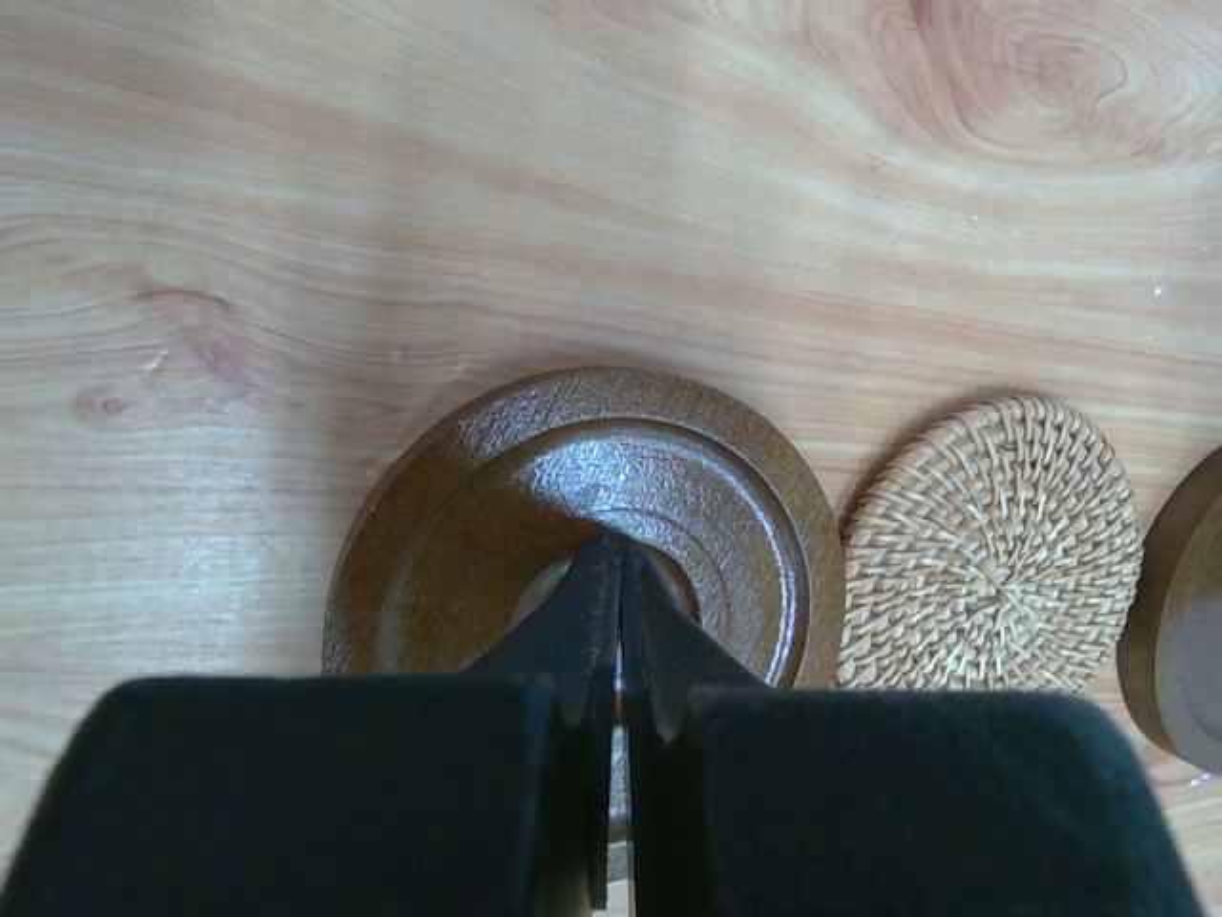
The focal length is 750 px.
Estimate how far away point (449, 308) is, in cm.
13.9
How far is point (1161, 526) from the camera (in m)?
0.208
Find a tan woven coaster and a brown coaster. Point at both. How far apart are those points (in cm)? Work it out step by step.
Tan woven coaster: pixel (995, 545), depth: about 18.5 cm
Brown coaster: pixel (468, 530), depth: about 13.7 cm
Difference in the image plane: about 12.2 cm
Depth difference = 18.5 - 13.7 = 4.8 cm
Distance = sqrt(difference in the image plane^2 + depth difference^2) = sqrt(12.2^2 + 4.8^2) = 13.1 cm
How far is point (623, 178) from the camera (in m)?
0.145
